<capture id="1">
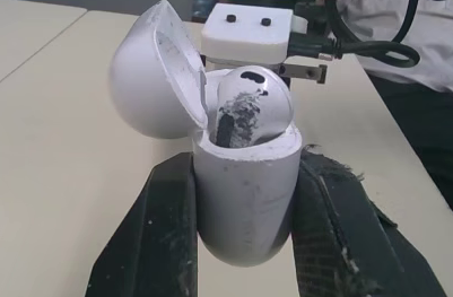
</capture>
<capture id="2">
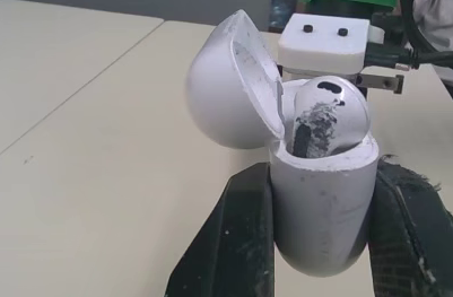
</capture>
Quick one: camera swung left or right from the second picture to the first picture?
right
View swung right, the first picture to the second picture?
no
